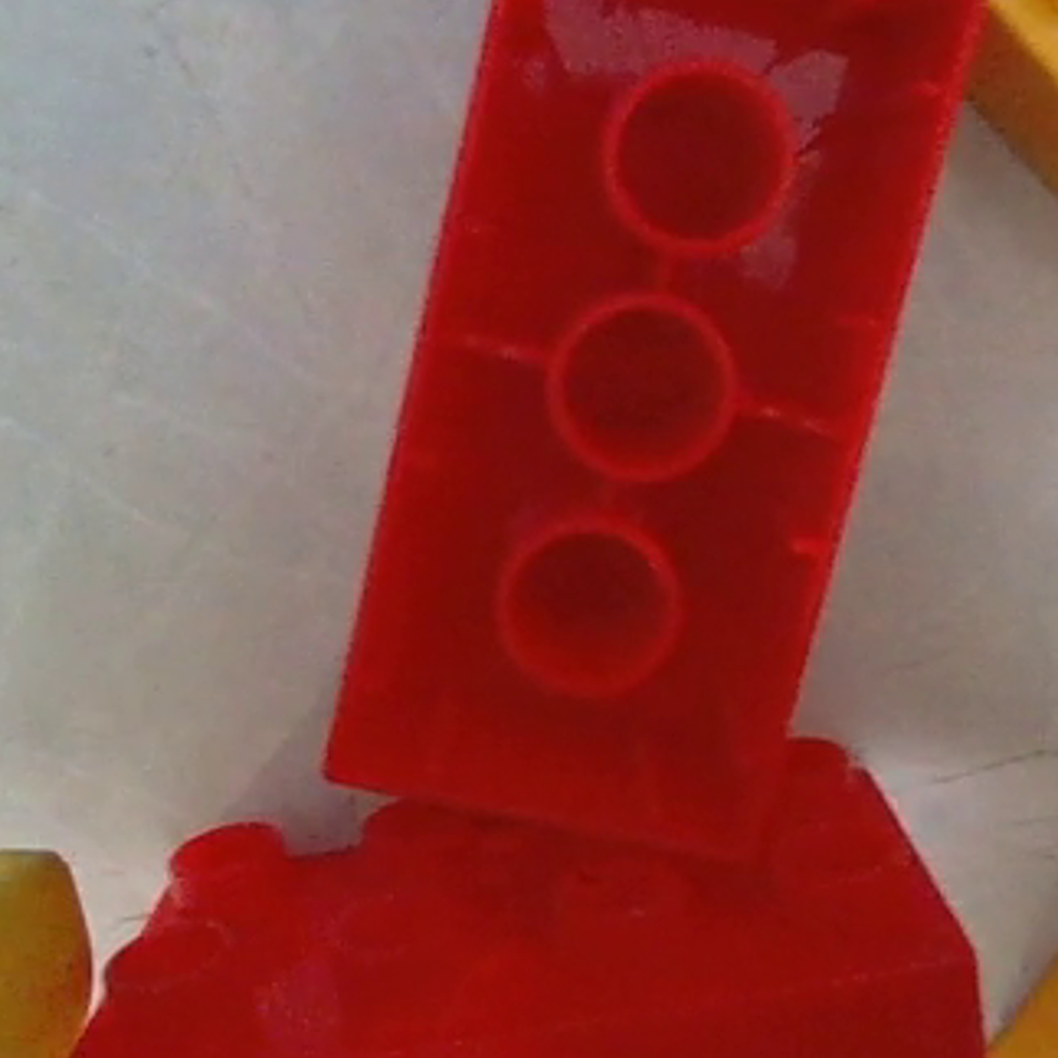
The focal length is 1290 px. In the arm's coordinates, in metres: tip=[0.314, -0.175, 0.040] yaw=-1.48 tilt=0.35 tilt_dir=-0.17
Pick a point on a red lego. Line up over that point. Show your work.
Red lego: pixel (447, 1017)
Where the gripper would land: (640, 920)
Error right in the image ≈ -0.013 m
Error up in the image ≈ -0.003 m
Image right, in the arm's axes = (cos(yaw), sin(yaw)) = (cos(-1.48), sin(-1.48)) = (0.091, -0.996)
Image up, in the arm's axes = (-sin(yaw), cos(yaw)) = (0.996, 0.091)
Move = error right × image right + error up × image up = -0.013 × (0.091, -0.996) + (-0.003) × (0.996, 0.091) = (-0.004, 0.013) m
Goal = tip + move = (0.314, -0.175) + (-0.004, 0.013) = (0.310, -0.162) m
Distance to move = √((-0.004)² + 0.013²) = 0.014 m
Lined up to begin with (within 0.02 m)? 0.014 < 0.02, so yes
